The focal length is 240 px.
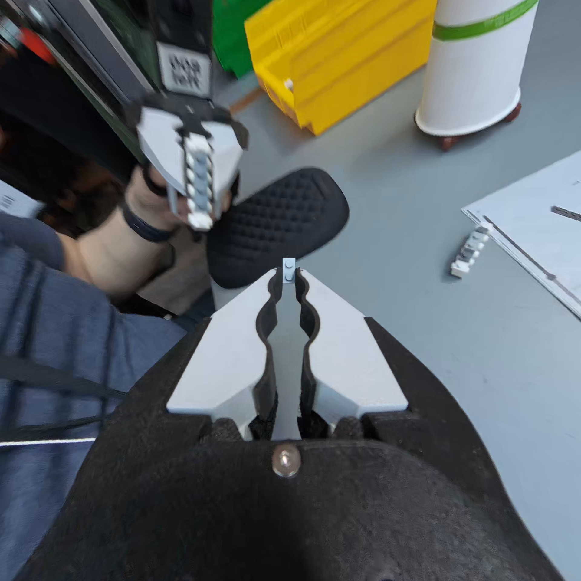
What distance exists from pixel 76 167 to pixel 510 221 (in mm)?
2985

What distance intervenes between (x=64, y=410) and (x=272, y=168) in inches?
14.15

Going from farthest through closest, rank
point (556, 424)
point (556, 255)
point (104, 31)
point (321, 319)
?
point (104, 31)
point (556, 255)
point (556, 424)
point (321, 319)

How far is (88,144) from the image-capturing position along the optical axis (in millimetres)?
866

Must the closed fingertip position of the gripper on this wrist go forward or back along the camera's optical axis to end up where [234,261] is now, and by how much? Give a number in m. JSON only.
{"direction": "forward", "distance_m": 0.131}

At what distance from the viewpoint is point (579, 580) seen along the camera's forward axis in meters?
0.12

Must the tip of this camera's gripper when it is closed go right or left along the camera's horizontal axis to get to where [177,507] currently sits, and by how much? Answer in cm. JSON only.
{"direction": "left", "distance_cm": 1.9}

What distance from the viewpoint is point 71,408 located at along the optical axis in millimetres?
184

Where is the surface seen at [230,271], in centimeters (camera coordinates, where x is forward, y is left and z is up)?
(28.0, 6.9, 2.1)

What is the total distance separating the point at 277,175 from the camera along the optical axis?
0.36 metres

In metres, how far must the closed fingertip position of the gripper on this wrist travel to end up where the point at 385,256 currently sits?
0.12

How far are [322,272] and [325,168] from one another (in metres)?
0.16

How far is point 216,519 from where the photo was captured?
43 millimetres

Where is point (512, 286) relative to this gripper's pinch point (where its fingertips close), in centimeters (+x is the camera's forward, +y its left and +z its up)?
(2.8, -16.6, -1.0)

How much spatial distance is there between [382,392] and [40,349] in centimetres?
25.3

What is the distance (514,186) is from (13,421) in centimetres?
42.0

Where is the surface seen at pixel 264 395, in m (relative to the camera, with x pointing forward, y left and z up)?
(0.073, 0.008, -0.031)

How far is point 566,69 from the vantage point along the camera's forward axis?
245 mm

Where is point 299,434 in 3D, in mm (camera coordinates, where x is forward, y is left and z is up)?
(194, -7, -115)

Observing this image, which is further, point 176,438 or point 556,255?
point 556,255

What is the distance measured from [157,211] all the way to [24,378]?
183mm

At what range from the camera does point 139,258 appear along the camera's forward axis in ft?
1.08

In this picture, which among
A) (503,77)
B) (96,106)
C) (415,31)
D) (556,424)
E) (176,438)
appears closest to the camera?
(176,438)

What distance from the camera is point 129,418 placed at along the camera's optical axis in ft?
0.20

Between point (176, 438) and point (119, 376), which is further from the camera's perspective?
point (119, 376)

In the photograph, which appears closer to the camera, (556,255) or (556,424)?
(556,424)

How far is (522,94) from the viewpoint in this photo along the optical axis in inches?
9.94
